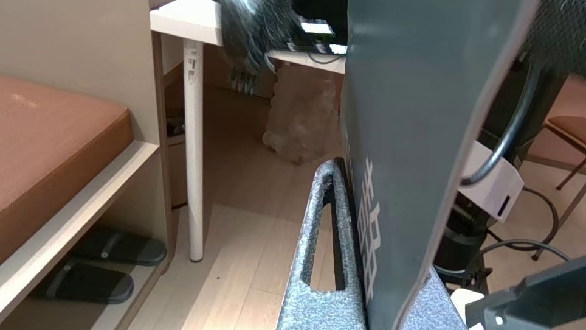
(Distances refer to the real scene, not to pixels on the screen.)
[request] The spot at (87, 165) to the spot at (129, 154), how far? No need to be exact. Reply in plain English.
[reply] Somewhere around 12 centimeters.
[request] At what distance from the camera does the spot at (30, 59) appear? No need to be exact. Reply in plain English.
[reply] Looks like 86 centimeters.
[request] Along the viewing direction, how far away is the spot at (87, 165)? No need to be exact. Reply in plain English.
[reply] It's 76 centimeters away.
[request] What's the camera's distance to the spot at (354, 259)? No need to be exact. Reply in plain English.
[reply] Depth: 9 centimeters.
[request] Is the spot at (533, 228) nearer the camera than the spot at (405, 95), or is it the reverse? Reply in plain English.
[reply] It looks like the spot at (405, 95) is nearer.
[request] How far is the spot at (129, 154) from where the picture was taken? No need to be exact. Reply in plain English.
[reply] 87 centimeters.
